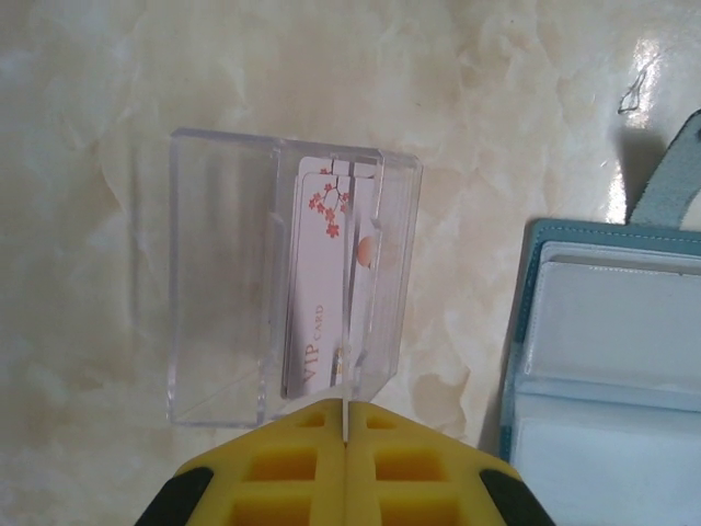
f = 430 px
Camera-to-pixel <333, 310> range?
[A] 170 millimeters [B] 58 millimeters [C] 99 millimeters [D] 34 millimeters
[A] 170 millimeters

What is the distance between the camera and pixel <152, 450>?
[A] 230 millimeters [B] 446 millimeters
[A] 230 millimeters

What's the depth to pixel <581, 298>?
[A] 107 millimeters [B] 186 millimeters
[B] 186 millimeters

